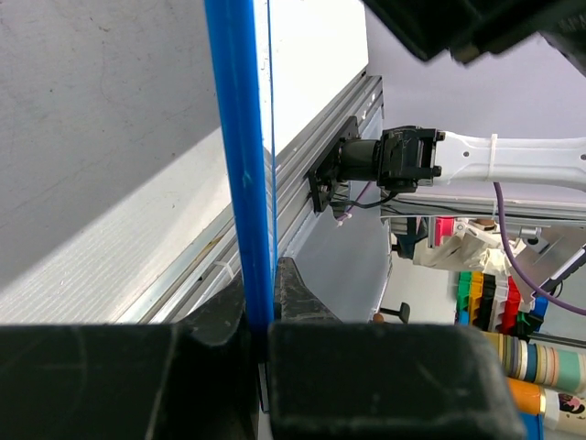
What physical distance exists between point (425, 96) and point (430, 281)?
7.661 feet

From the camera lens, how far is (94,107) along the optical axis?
0.203 metres

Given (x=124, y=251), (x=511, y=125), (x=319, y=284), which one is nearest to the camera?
(x=124, y=251)

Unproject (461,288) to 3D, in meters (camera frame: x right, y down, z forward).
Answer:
(1.326, 0.491, 2.709)

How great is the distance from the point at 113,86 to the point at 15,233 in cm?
9.9

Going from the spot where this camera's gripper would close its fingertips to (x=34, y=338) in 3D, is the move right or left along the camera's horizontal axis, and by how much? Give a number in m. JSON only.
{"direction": "left", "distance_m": 0.019}

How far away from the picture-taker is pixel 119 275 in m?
0.230

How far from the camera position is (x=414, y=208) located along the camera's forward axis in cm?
84.0

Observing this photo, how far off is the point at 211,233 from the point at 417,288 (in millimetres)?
2752

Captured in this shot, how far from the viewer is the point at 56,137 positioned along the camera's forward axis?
0.611 feet

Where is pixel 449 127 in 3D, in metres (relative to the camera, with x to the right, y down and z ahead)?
(0.340, -0.200, 0.746)

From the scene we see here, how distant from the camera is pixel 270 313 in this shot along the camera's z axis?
0.082 metres

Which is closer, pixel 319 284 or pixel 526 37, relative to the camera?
pixel 526 37

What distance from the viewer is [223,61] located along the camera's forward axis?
4.7 centimetres

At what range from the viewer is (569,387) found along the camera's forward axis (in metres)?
2.123

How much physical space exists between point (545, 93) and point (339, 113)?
391 mm

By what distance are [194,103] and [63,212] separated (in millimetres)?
129

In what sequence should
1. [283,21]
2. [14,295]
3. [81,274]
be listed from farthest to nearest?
[283,21]
[81,274]
[14,295]

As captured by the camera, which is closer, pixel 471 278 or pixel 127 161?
pixel 127 161

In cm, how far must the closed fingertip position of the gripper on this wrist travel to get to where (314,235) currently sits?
36.9

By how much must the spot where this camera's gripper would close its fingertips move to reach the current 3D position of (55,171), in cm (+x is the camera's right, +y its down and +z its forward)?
(-11.6, -4.4, 3.8)

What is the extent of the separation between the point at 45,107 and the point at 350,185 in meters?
0.495

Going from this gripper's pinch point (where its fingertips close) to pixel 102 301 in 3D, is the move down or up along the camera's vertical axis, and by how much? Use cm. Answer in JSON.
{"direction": "down", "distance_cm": 3.1}

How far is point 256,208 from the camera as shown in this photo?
0.063 meters

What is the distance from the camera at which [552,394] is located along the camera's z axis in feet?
6.765

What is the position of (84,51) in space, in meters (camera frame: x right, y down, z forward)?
(-0.110, -0.094, 0.195)

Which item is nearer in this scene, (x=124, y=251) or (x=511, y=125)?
(x=124, y=251)
